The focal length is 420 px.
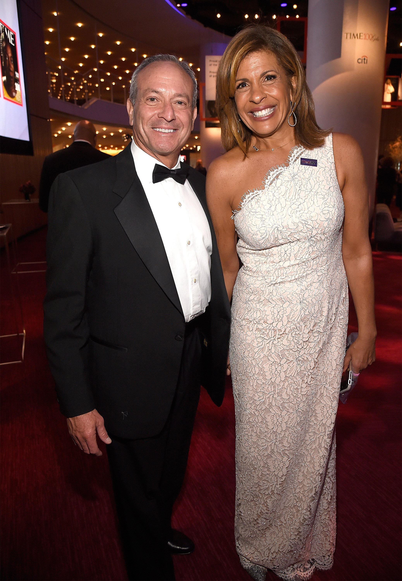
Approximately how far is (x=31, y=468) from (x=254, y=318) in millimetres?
1776

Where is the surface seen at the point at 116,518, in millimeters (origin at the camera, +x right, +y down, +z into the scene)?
(-430, 1159, 2117)

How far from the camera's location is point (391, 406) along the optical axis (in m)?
3.11

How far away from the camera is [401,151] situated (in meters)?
14.9

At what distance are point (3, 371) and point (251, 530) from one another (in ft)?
9.18

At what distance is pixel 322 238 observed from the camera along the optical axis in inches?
61.9

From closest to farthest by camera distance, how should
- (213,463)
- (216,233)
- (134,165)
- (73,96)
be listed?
(134,165)
(216,233)
(213,463)
(73,96)

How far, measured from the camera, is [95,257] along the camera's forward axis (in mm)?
1330

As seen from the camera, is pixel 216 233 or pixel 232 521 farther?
pixel 232 521

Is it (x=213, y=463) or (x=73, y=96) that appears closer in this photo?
(x=213, y=463)

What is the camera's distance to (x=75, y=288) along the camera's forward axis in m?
1.28

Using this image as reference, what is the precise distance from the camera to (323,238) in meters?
1.57

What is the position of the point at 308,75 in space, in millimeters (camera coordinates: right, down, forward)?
(1637, -3267, 6336)

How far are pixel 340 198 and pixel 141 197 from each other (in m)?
0.76

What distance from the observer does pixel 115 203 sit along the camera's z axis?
1.33 m

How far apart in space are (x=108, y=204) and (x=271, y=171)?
2.20 feet

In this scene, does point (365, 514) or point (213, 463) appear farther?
point (213, 463)

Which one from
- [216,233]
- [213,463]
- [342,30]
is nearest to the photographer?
[216,233]

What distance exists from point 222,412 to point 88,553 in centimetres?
137

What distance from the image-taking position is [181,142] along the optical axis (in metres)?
1.53

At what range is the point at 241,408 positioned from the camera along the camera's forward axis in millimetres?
1756

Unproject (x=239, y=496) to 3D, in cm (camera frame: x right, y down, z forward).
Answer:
(17, 90, 182)

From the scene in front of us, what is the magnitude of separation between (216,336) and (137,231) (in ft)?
1.86
